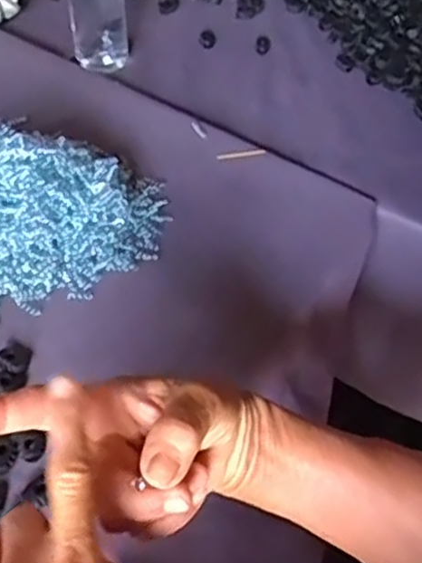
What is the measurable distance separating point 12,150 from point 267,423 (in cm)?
29.4

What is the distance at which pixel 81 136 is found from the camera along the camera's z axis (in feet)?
2.18

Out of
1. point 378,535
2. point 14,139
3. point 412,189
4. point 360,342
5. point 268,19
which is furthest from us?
point 268,19

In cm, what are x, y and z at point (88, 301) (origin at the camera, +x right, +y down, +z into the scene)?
(-9.4, 1.6, 54.0)

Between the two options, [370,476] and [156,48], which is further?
[156,48]

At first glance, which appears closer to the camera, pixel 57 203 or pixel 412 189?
pixel 57 203

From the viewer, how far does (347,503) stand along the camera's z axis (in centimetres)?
38.7

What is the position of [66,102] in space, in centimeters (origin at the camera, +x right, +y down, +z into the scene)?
(-14.1, -17.5, 68.3)

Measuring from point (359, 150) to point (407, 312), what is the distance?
169 mm

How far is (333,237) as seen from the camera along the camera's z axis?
23.49 inches

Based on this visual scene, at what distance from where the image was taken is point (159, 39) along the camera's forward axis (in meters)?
0.81

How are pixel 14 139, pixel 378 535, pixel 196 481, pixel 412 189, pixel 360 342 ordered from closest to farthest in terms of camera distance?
pixel 196 481 < pixel 378 535 < pixel 14 139 < pixel 412 189 < pixel 360 342

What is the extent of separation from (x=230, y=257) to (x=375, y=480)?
0.24m

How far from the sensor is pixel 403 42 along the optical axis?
0.80 m

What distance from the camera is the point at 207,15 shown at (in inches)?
33.74

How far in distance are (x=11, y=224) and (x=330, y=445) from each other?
29.3 centimetres

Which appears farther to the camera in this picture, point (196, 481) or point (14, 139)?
point (14, 139)

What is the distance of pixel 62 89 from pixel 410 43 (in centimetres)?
39.7

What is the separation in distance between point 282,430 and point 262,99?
45.7 centimetres

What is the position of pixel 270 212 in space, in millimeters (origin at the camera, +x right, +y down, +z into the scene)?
(50, -58, 591)

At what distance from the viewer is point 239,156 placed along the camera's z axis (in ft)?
2.16

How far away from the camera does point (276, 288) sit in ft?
1.86

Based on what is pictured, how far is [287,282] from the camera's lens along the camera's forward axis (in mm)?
572
